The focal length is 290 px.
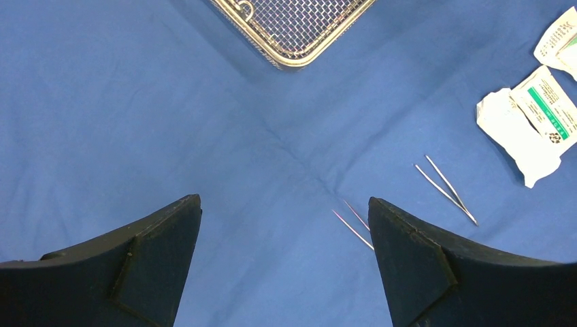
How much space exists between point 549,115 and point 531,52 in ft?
0.23

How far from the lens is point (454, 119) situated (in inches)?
12.67

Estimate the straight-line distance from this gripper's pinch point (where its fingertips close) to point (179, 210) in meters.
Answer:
0.05

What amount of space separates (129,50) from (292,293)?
322mm

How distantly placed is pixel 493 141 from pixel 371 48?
0.562ft

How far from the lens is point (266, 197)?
1.074 feet

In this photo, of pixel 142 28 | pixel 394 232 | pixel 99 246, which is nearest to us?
pixel 99 246

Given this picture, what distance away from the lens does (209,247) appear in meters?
0.33

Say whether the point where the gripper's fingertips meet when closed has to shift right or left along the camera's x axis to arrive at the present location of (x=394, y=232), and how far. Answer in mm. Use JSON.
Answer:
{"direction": "right", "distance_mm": 43}

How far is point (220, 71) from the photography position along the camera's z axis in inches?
12.42

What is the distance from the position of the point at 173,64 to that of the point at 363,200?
0.838 ft

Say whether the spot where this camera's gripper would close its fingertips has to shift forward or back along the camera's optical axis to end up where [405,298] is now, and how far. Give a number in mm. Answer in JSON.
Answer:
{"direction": "back", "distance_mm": 47}

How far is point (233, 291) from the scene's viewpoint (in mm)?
336

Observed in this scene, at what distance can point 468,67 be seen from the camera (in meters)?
0.32

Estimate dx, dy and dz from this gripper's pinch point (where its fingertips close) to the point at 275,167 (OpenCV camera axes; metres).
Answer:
(-0.012, -0.015, 0.175)

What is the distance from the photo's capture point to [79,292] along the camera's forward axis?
2.46 inches

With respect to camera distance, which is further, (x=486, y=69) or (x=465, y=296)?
(x=486, y=69)

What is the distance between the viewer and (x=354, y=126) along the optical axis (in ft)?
1.05

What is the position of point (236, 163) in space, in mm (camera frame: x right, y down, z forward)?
(-57, -2, 324)

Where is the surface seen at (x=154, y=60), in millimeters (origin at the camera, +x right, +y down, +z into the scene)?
(-143, -113, 314)

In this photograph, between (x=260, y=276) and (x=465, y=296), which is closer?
(x=465, y=296)

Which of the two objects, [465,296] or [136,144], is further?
[136,144]

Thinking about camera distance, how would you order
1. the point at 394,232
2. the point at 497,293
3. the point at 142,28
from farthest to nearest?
1. the point at 142,28
2. the point at 394,232
3. the point at 497,293

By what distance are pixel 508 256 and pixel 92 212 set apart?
1.231 ft

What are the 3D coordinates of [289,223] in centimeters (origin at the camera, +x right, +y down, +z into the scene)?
(0.2, 6.5, 33.0)

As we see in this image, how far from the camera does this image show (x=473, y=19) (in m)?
0.31

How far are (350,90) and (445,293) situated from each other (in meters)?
0.27
